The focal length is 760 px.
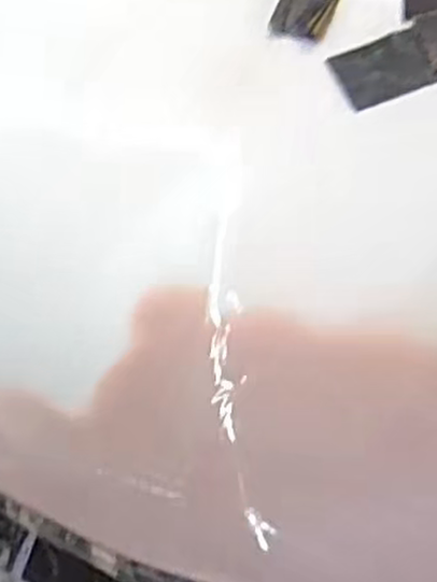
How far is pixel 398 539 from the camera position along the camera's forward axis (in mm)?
639

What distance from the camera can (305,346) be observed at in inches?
26.00

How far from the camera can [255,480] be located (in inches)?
25.69

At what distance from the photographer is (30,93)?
2.550ft

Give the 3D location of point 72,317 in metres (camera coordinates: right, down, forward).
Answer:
(-0.131, 0.023, 0.692)

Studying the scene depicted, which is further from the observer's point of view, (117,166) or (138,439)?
(117,166)

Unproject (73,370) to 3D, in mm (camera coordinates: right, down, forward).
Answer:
(-127, 68, 684)

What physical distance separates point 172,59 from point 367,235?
27.7 cm

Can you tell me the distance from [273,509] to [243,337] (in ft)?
0.46

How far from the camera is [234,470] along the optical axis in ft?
2.14

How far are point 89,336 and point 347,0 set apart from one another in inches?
17.08

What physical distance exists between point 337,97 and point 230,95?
105 mm

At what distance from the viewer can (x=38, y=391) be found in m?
0.69

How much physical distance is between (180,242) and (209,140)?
108 millimetres

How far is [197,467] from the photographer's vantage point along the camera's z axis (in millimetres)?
643

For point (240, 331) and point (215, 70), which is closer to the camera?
point (240, 331)

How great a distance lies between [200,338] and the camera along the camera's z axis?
25.48 inches

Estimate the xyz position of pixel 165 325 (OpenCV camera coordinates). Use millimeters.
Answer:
(-45, 28, 651)

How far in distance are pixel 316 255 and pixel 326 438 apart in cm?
15.3

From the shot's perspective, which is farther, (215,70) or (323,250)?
(215,70)

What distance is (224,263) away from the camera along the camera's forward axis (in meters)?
0.68
